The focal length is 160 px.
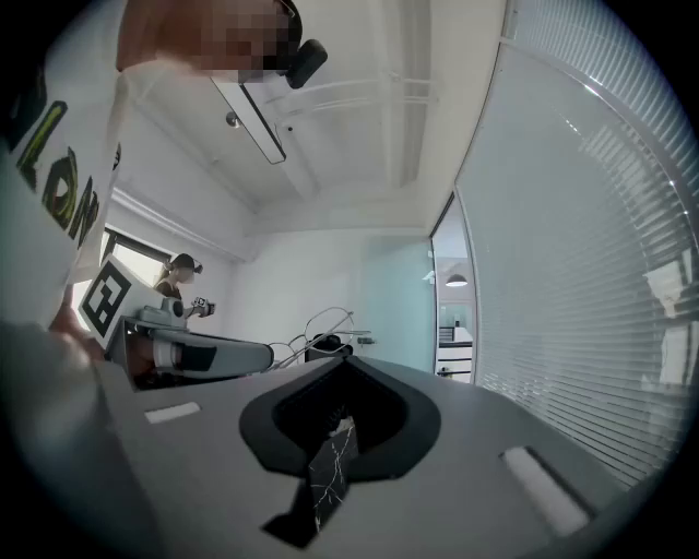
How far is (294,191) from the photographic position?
2.855 metres

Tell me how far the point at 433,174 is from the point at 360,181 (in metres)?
1.421

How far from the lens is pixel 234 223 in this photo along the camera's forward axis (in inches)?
104.82

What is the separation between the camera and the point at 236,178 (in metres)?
2.465

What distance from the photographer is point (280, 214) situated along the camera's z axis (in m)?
2.884

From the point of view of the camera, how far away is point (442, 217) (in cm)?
161.0

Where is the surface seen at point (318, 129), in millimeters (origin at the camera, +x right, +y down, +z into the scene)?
(-434, -2092, 1844)

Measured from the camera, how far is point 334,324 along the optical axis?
2.058 metres

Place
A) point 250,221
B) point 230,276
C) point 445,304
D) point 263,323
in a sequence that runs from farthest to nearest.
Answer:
point 250,221 > point 230,276 > point 263,323 > point 445,304

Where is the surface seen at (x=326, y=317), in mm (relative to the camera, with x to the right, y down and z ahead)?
(-302, 523, 2106)

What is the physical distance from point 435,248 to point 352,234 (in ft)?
3.879

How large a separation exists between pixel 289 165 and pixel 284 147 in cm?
28.7

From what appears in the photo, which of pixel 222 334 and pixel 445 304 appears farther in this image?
pixel 222 334

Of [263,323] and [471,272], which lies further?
[263,323]

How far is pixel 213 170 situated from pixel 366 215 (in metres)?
2.858

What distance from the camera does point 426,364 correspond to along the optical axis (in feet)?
5.707

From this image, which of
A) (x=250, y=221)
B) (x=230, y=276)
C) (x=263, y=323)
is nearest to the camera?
(x=263, y=323)

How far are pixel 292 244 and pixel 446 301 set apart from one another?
96.42 inches

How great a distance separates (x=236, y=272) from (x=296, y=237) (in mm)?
1330

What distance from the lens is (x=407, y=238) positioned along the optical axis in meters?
2.178

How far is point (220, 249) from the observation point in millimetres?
2304

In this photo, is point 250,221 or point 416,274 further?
point 250,221

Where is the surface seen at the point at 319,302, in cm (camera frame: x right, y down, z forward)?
(-39.9, 34.7, 217.8)
